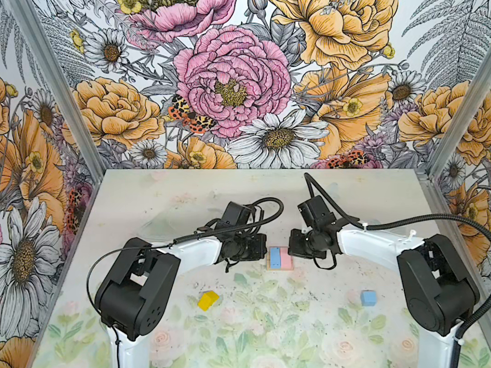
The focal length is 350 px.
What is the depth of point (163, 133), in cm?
114.1
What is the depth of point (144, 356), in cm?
60.8
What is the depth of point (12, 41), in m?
0.818
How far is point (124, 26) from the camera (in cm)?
88.4
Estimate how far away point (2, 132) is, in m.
0.781
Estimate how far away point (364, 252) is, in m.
0.668
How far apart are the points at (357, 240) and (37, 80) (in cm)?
88.6
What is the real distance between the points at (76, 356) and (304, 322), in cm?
56.1
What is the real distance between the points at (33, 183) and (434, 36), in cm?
110.6
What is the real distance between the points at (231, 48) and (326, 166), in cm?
54.9
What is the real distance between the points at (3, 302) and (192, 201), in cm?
56.0
